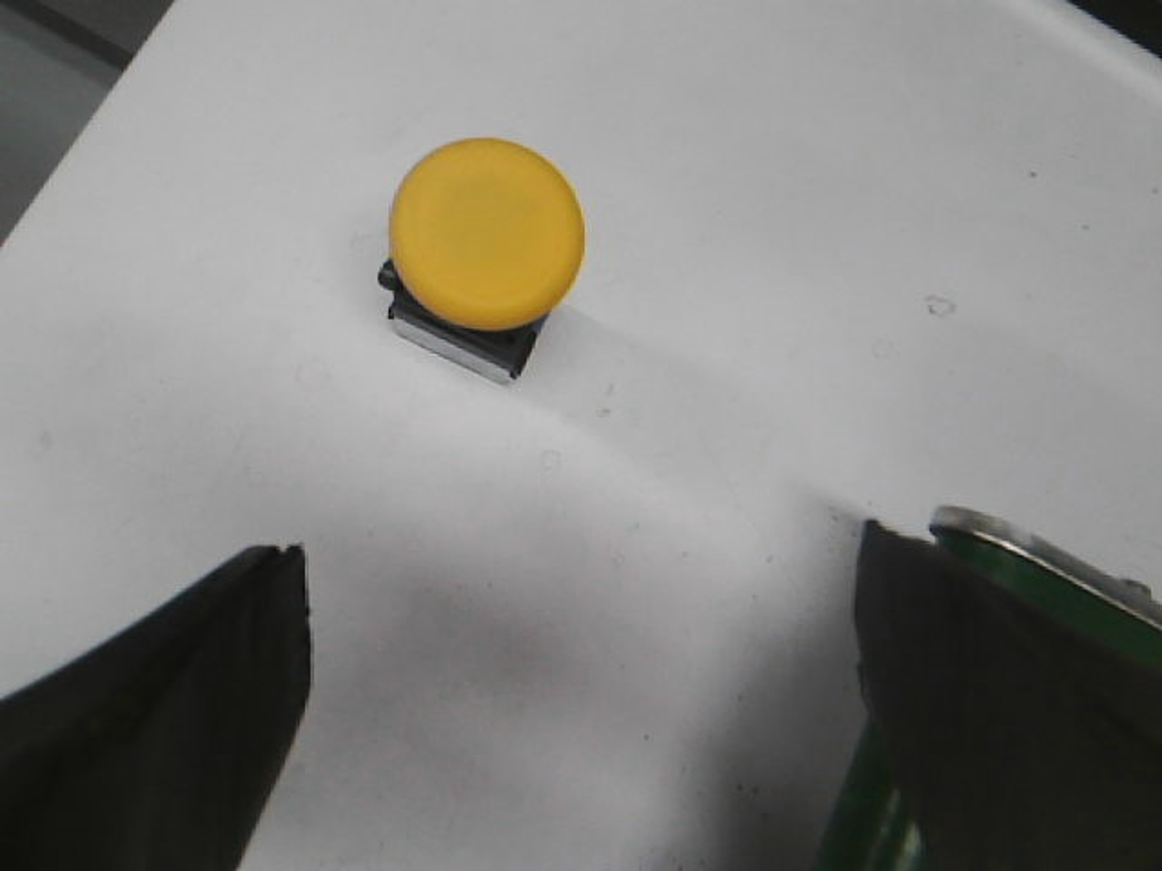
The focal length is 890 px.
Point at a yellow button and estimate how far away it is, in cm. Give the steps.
Location: (485, 231)
Opposite edges: (389, 234), (583, 234)
Apparent size = 583 − 389 = 194 px
Actual size ≈ 3.8 cm
Distance = focal length × actual size / apparent size = 890 × 3.8 / 194 = 17.4 cm
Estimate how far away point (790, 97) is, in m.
0.28
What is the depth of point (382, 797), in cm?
22.5
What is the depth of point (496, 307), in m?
0.17
